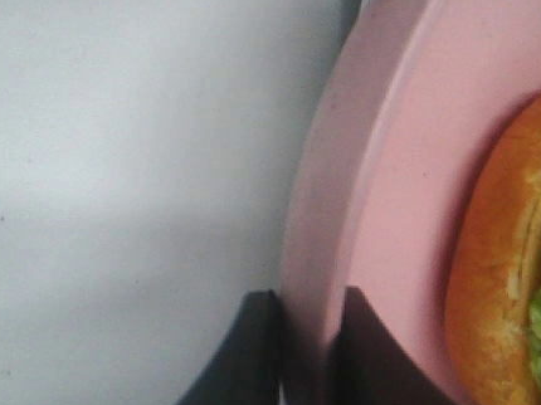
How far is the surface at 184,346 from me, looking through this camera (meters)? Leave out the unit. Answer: 0.217
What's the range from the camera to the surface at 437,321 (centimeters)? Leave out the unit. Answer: 16.1
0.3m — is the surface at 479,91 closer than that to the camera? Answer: yes
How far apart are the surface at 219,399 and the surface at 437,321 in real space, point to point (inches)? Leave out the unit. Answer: 3.7
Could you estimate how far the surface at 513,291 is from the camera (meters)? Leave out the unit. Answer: 0.149
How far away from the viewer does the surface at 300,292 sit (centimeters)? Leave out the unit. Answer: 10.6
